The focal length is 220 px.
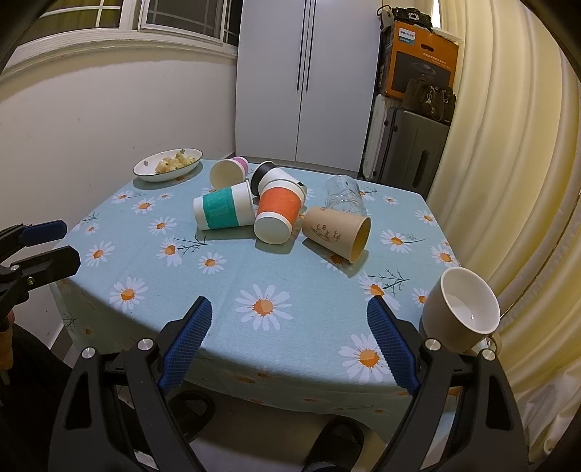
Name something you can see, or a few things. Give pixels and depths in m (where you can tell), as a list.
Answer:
- clear glass (342,195)
- black-and-white cup (273,173): 0.394 m
- pink-topped cup (228,172): 0.427 m
- teal-banded cup (222,210): 0.323 m
- box (421,61)
- beige mug (461,309): 0.221 m

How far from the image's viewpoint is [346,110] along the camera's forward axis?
1352 mm

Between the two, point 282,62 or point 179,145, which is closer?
point 179,145

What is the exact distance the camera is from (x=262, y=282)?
28.1cm

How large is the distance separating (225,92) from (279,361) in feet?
5.517

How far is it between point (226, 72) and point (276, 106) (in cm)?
46.6

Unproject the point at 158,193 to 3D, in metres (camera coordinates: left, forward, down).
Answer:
(0.302, 0.449, -0.111)

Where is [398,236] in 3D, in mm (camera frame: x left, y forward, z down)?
(-207, 382, -10)

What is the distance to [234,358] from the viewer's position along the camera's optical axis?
0.658ft

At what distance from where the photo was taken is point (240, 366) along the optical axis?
201mm

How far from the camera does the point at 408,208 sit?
0.475 m

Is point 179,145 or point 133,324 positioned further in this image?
point 179,145

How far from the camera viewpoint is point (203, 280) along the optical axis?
0.274 m

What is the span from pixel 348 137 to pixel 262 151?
2.219 ft

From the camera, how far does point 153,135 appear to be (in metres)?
0.813

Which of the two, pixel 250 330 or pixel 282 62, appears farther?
pixel 282 62

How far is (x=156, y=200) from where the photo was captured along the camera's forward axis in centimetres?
42.7

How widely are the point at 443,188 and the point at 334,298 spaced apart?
3.675 feet
